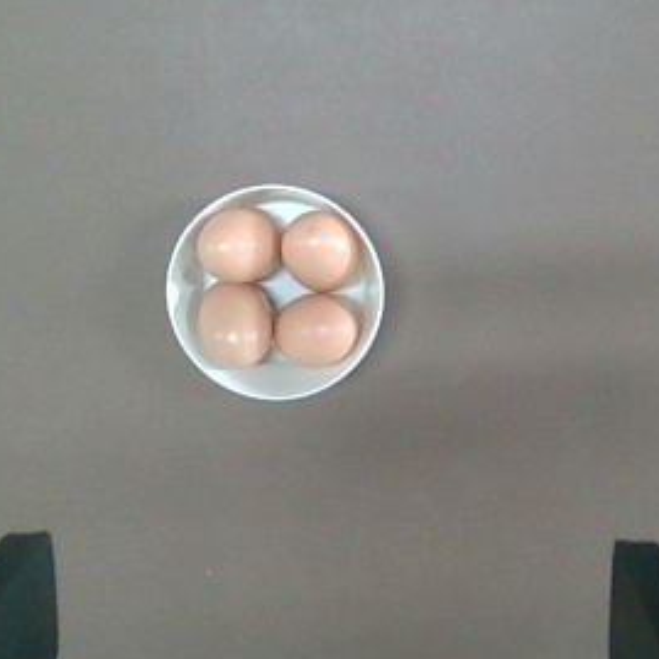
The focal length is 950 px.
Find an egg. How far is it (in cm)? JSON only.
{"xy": [233, 309], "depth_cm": 51.8}
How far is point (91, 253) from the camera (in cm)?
56.3
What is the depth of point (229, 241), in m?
0.511
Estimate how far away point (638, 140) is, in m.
0.552
